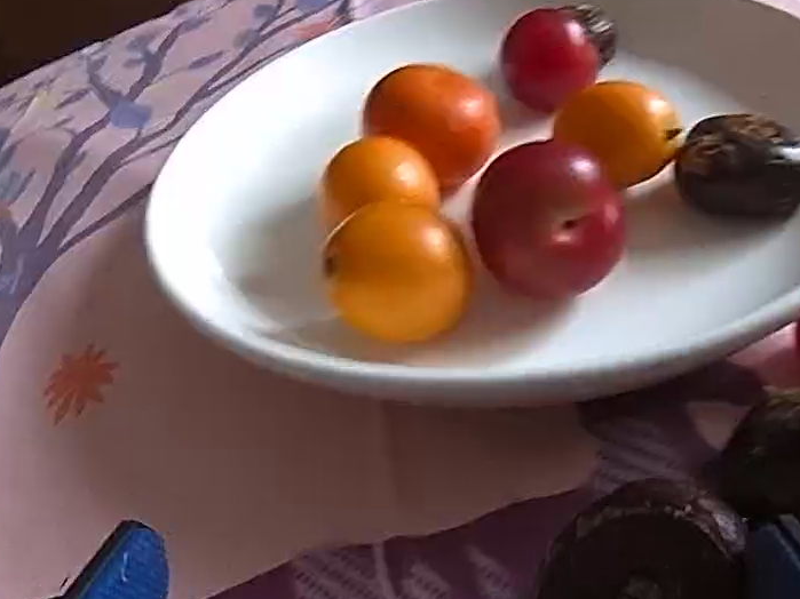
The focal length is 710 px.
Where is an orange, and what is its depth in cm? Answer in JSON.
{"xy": [395, 264], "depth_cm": 16.3}
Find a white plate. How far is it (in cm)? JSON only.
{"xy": [230, 217], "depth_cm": 23.8}
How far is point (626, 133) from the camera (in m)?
0.194
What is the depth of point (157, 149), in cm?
33.1
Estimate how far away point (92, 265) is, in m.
0.266
